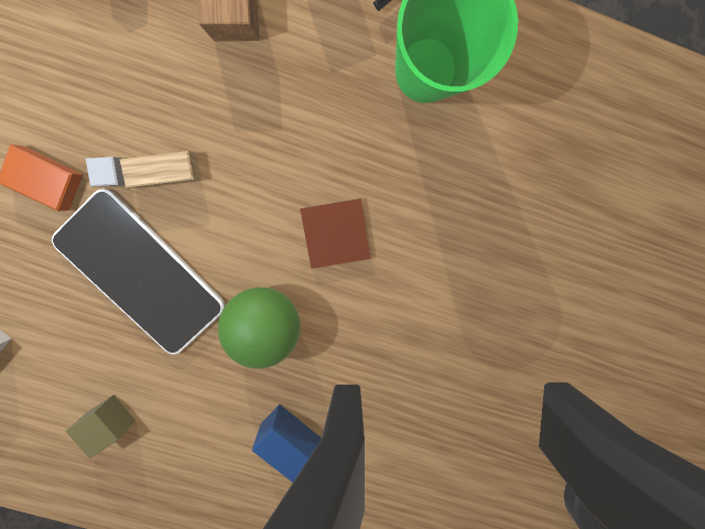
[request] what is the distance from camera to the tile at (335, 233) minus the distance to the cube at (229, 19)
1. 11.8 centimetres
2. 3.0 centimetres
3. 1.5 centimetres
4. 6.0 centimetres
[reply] 4.
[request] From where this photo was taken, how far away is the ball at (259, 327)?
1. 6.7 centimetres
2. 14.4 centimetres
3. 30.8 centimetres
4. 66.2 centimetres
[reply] 3.
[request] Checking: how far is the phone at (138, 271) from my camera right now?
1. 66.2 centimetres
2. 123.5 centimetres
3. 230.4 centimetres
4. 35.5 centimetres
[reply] 4.
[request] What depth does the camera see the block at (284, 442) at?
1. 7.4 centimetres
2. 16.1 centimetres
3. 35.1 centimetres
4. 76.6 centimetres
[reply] 3.
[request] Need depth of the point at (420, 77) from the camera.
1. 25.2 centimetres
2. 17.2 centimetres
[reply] 1.
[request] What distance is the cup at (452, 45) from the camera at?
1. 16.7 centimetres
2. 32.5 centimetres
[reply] 2.
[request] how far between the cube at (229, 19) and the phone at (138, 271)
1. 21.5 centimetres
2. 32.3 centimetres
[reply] 1.
